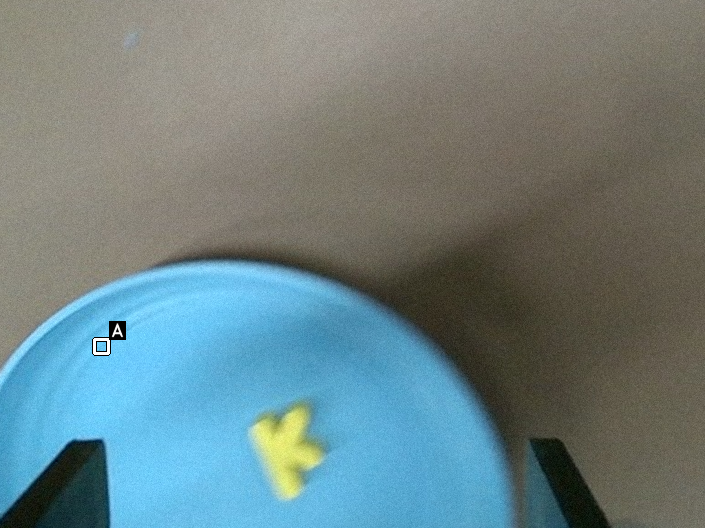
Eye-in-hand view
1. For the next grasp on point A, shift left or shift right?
left
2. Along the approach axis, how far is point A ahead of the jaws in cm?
9.2
